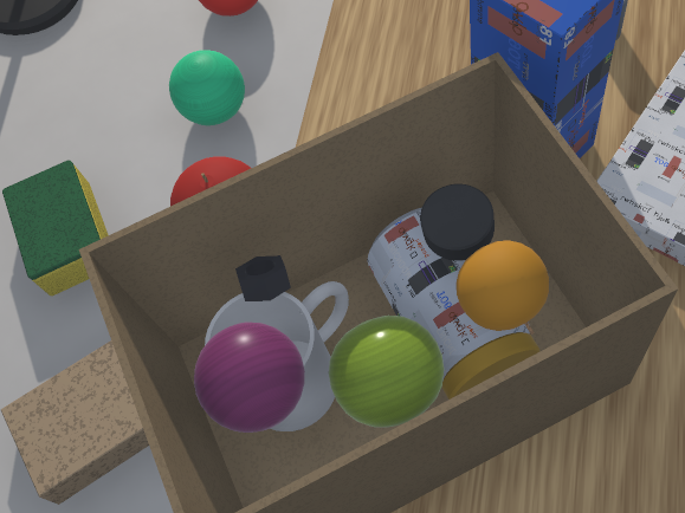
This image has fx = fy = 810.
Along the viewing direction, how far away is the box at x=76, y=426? 0.616m, roughly.
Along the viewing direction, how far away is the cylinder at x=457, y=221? 0.560m, roughly.
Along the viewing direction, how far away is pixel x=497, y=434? 0.534m, roughly.
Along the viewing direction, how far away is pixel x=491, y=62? 0.538m, roughly.
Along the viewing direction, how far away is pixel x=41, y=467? 0.606m, roughly.
